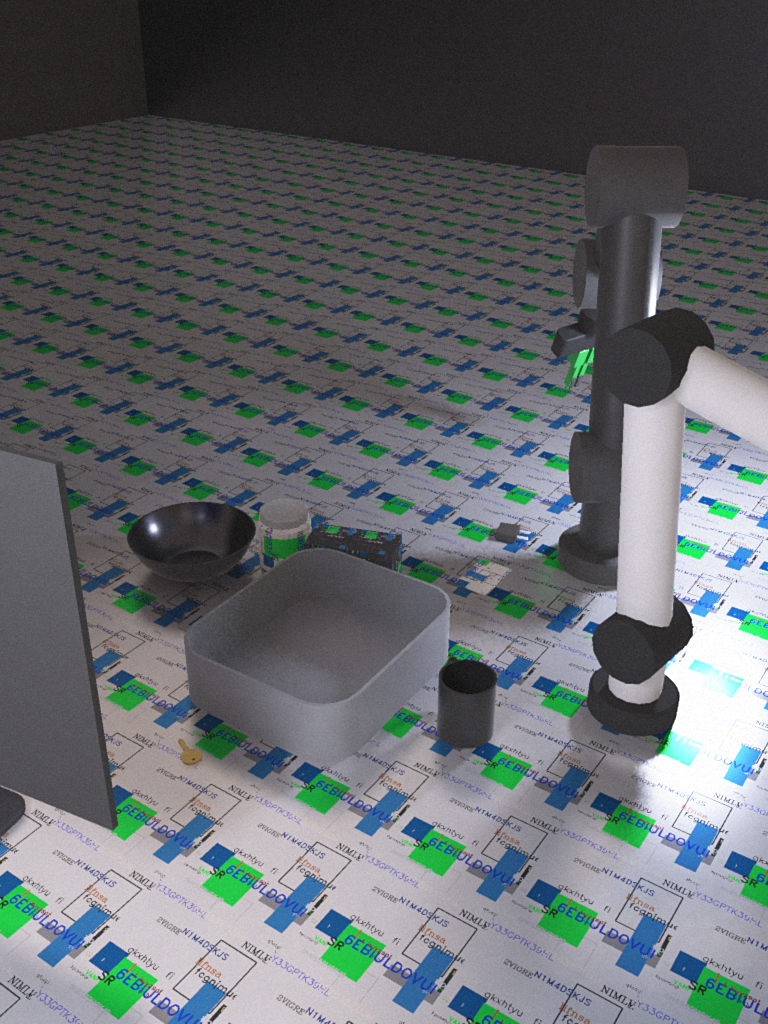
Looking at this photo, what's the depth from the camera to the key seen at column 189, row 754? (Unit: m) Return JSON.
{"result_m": 1.26}
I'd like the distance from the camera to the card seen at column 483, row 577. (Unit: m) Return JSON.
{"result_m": 1.61}
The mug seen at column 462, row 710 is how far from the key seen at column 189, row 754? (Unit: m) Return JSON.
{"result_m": 0.33}
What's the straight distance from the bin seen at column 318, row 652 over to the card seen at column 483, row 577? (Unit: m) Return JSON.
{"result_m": 0.31}
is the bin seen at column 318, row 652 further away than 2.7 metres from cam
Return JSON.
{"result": false}
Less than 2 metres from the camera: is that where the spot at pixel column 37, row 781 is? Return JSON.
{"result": true}
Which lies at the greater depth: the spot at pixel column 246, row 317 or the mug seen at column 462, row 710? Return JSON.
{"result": "spot at pixel column 246, row 317"}
